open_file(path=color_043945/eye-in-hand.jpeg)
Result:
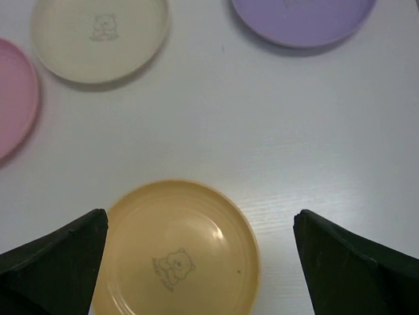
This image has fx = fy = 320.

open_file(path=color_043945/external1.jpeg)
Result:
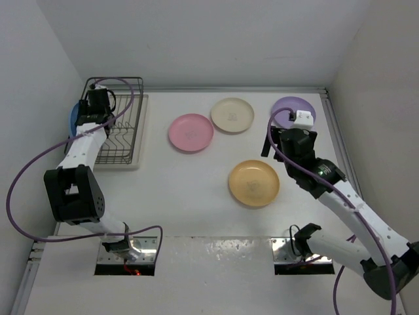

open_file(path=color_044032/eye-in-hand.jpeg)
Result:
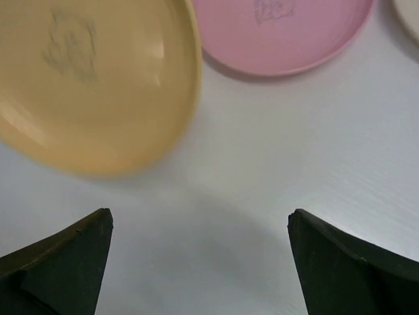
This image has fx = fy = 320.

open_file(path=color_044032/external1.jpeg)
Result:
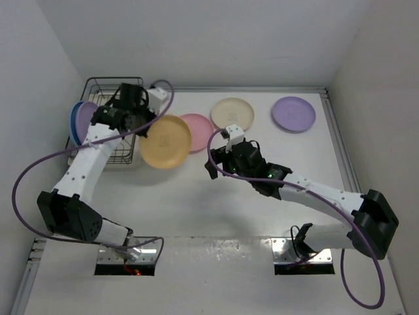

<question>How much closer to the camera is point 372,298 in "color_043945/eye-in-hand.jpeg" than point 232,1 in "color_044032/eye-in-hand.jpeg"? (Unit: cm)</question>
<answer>29.4 centimetres</answer>
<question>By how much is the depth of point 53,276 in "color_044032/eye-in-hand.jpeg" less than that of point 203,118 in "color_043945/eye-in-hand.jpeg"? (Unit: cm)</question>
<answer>32.3 centimetres</answer>
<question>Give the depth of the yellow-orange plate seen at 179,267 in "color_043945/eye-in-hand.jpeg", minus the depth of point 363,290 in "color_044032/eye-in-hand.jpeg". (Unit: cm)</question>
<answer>28.1 centimetres</answer>
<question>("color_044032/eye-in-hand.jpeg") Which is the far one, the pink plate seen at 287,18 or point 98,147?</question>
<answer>the pink plate seen at 287,18</answer>
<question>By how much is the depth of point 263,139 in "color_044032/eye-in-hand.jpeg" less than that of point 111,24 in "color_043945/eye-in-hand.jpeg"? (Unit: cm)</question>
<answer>12.6 centimetres</answer>
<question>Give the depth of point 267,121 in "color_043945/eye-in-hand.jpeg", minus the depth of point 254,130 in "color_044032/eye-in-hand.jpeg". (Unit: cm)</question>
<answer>7.4 centimetres</answer>
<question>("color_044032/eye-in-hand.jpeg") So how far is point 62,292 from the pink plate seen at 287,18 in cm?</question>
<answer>about 35.0 centimetres</answer>
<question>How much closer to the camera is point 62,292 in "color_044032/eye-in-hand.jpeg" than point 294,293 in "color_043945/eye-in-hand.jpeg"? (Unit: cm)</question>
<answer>25.5 centimetres</answer>
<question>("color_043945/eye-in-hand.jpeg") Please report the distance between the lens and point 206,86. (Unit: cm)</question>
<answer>about 42.3 centimetres</answer>
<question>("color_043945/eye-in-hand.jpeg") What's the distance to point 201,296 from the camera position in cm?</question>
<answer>about 35.1 centimetres</answer>
